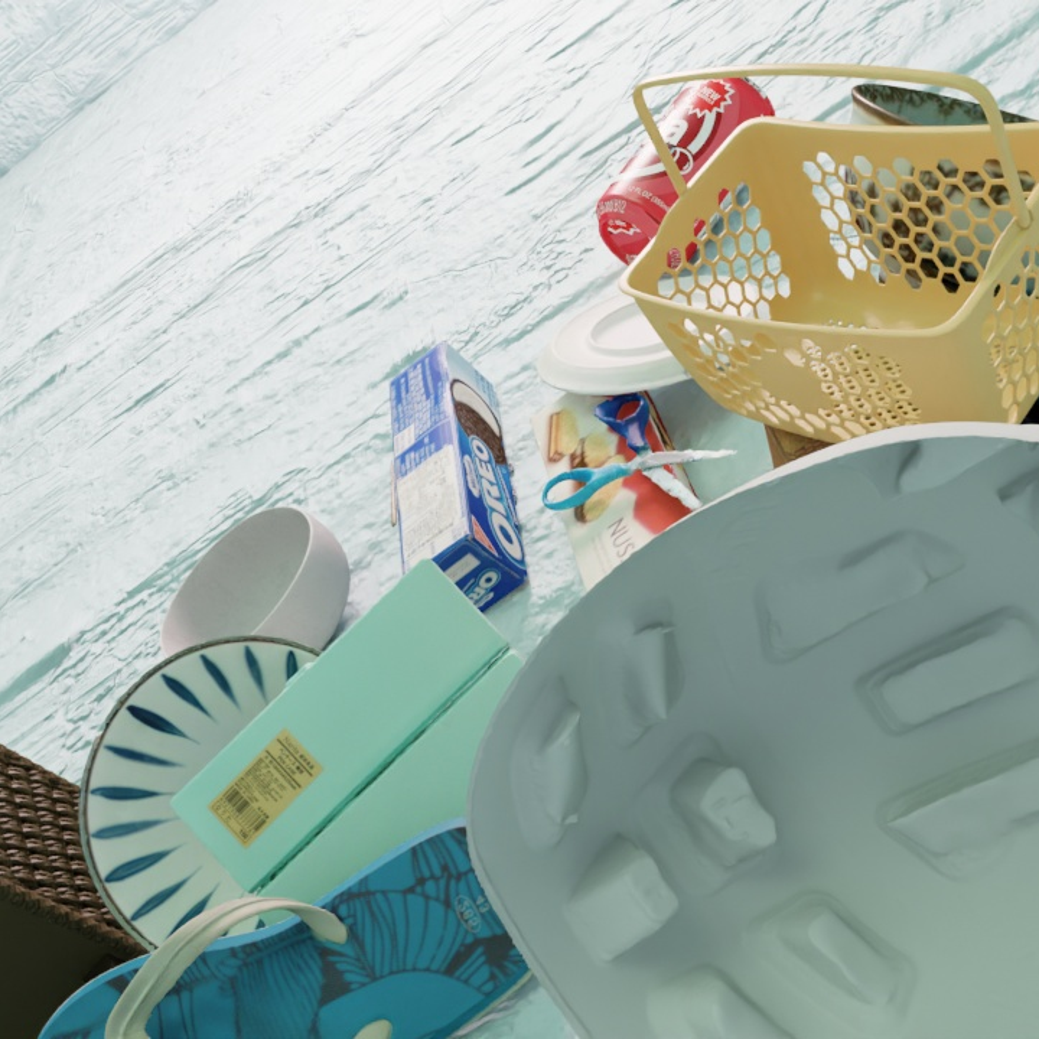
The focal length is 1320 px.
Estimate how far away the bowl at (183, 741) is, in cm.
72.6
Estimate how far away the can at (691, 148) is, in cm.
92.6
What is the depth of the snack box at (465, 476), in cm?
87.1
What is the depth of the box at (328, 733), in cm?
67.9
